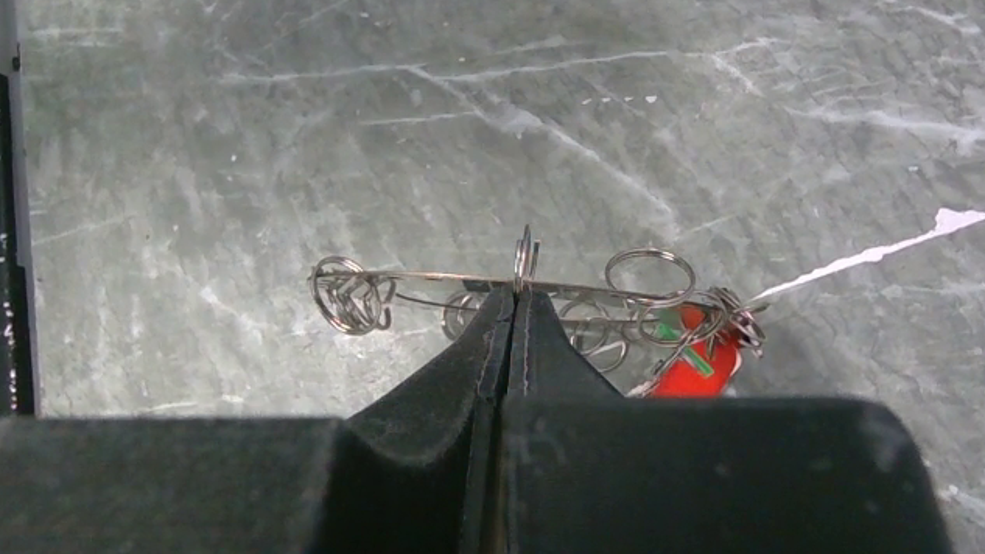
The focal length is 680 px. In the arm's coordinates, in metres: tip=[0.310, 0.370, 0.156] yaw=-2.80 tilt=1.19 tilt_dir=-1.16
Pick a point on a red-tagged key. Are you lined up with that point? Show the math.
Red-tagged key: pixel (685, 366)
Spot straight below the gripper: (591, 371)
Error right in the image ≈ 0.039 m
Error up in the image ≈ 0.001 m
Image right, in the arm's axes = (cos(yaw), sin(yaw)) = (cos(-2.80), sin(-2.80)) = (-0.942, -0.335)
Image up, in the arm's axes = (-sin(yaw), cos(yaw)) = (0.335, -0.942)
Move = error right × image right + error up × image up = 0.039 × (-0.942, -0.335) + 0.001 × (0.335, -0.942) = (-0.036, -0.014) m
New position = tip + move = (0.310, 0.370) + (-0.036, -0.014) = (0.274, 0.356) m
Distance to move = √((-0.036)² + (-0.014)²) = 0.039 m
Lined up (within 0.02 m)? 0.039 ≥ 0.02, so no
